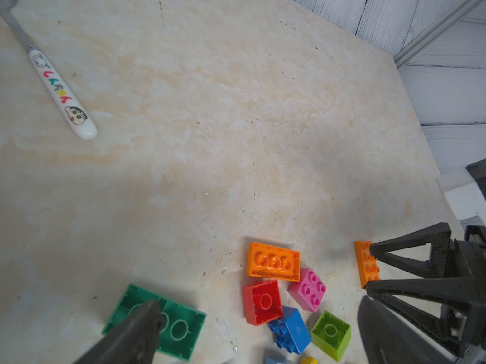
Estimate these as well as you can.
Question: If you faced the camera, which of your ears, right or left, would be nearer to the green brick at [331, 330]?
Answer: left

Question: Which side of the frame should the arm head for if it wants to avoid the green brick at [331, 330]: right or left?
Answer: left

